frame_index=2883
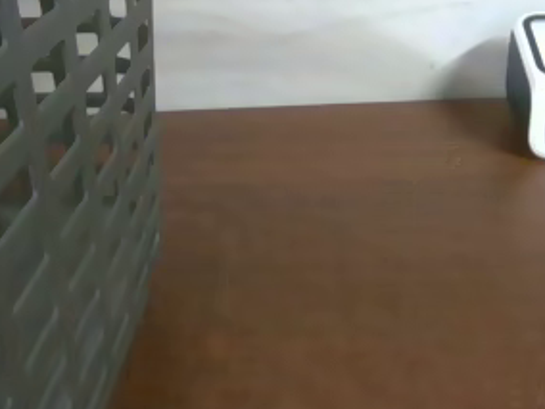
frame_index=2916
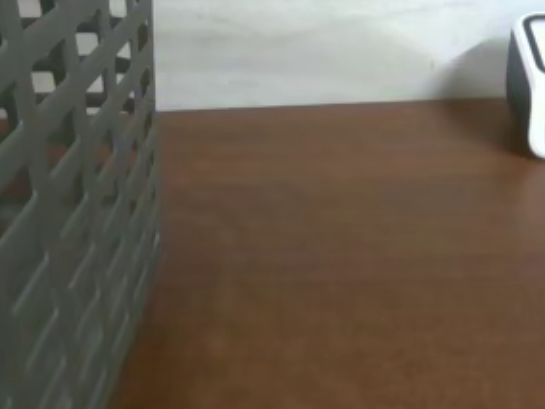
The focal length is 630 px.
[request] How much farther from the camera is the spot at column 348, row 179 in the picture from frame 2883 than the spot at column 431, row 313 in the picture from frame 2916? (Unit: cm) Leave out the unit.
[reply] 13.1
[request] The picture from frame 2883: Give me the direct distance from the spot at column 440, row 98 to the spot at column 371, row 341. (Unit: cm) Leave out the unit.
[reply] 34.1
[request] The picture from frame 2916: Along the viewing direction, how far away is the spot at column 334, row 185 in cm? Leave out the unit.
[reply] 49.1
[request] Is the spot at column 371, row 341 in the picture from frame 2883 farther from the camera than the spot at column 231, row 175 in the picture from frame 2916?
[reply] No.
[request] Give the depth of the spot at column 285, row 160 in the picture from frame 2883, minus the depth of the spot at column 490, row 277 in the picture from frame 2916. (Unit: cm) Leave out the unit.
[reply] 13.8
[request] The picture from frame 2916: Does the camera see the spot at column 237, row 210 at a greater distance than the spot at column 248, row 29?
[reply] No.
